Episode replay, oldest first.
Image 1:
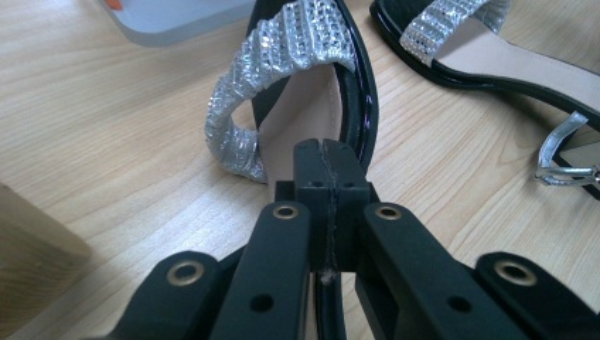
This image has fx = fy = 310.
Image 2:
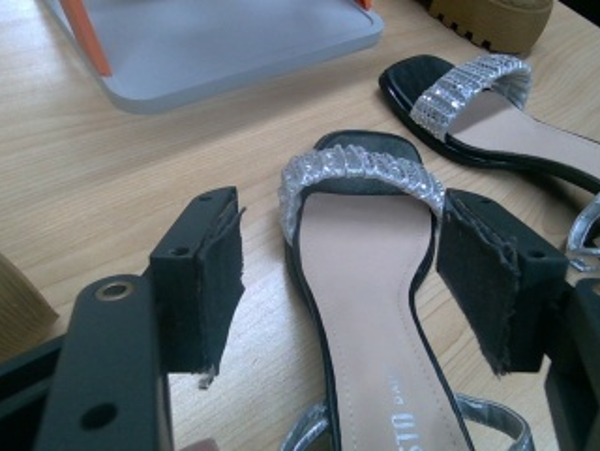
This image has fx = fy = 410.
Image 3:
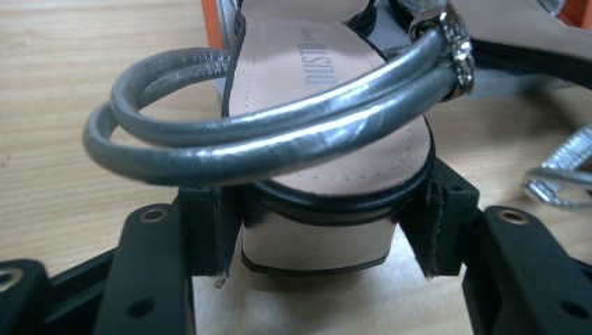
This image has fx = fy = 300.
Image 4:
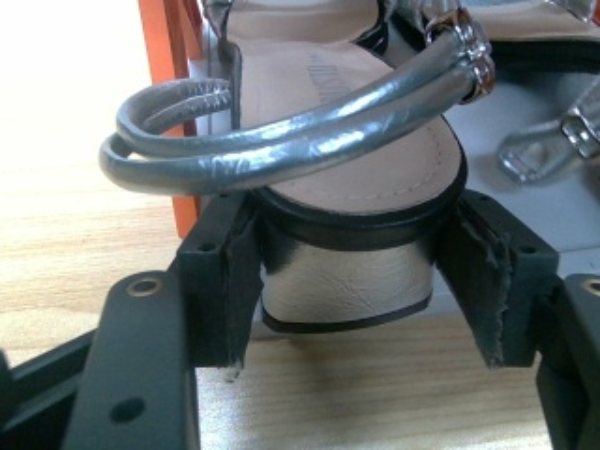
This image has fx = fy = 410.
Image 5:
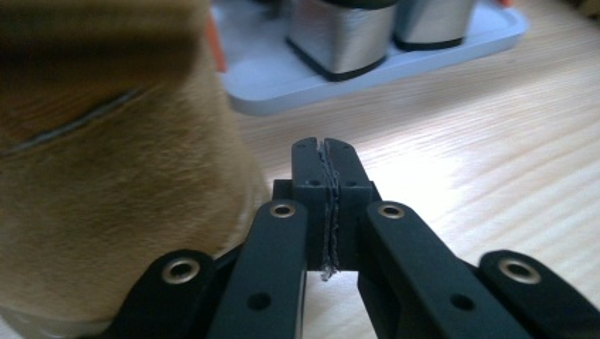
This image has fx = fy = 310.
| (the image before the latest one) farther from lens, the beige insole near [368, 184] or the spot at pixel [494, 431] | the spot at pixel [494, 431] |
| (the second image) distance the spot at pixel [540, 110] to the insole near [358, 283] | 0.269 metres |
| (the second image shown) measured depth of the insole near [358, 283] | 0.200 metres |
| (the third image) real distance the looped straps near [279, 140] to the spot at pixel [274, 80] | 0.039 metres |
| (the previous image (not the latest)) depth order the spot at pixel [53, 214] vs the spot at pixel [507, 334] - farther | the spot at pixel [53, 214] |
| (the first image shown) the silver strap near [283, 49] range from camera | 0.107 metres |
